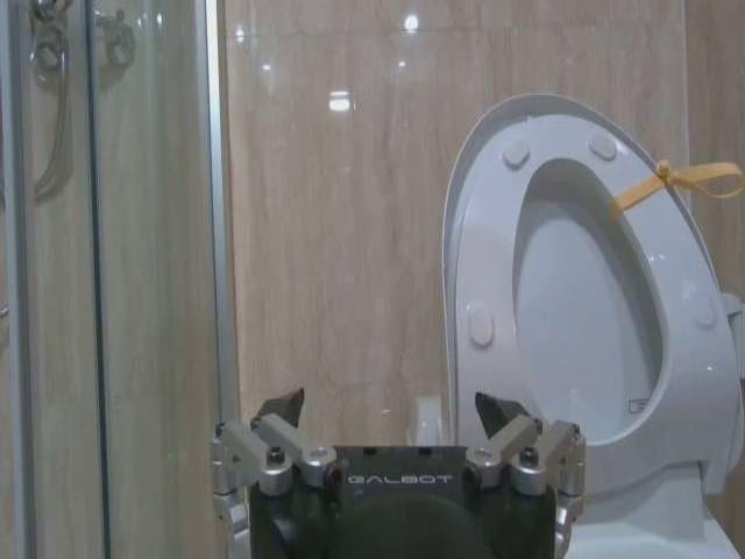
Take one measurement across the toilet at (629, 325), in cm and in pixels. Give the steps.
Actual span ≈ 37.1 cm
Opposite edges: (446, 334), (729, 321)
Span in the image = √((729 − 446)² + (334 − 321)²) = 283 px
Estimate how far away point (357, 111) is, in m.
0.827
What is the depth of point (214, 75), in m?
0.761
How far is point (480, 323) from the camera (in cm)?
49.0
